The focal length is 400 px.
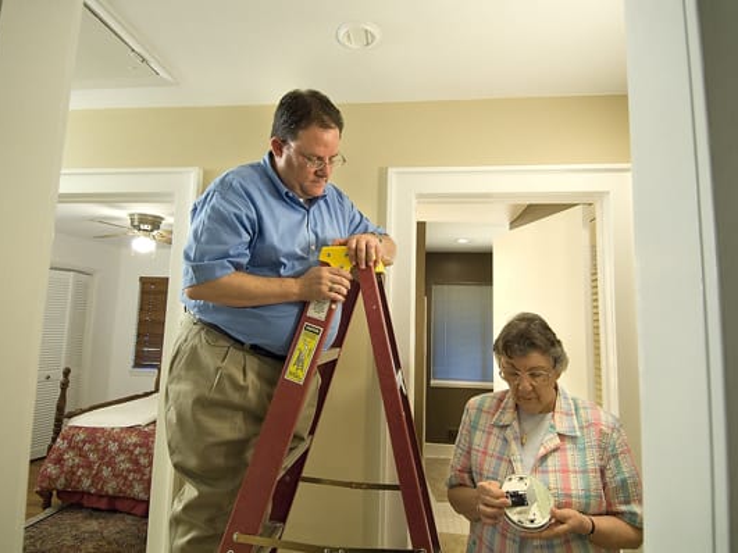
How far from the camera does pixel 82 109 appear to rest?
1825mm

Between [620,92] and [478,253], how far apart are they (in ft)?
13.6

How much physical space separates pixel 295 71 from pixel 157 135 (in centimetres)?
74

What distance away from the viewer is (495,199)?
5.45 ft

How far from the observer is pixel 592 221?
182 cm

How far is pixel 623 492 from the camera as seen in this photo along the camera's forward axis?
1135 millimetres

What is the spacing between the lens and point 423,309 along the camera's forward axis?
12.8 ft

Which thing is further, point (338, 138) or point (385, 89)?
point (385, 89)

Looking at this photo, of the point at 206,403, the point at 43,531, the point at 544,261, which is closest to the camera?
the point at 206,403

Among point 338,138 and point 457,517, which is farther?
point 457,517

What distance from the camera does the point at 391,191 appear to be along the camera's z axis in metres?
1.64

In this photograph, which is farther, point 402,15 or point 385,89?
point 385,89

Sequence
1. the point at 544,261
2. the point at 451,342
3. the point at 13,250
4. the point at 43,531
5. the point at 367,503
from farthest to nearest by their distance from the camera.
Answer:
the point at 451,342, the point at 43,531, the point at 544,261, the point at 367,503, the point at 13,250

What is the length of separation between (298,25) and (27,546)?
3.67m

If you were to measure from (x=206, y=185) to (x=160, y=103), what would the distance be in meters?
0.44

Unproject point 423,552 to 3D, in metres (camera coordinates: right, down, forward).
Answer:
(0.12, 0.63, 0.90)

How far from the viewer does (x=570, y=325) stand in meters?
1.95

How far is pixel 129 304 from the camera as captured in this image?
19.5 ft

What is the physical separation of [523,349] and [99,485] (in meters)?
3.51

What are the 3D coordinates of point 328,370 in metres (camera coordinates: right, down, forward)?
(-0.13, 0.31, 1.31)

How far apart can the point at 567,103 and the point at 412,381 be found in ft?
4.26

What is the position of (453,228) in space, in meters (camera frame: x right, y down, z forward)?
(0.94, -0.53, 4.39)

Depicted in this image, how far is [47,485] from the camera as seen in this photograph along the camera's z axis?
3.20 meters
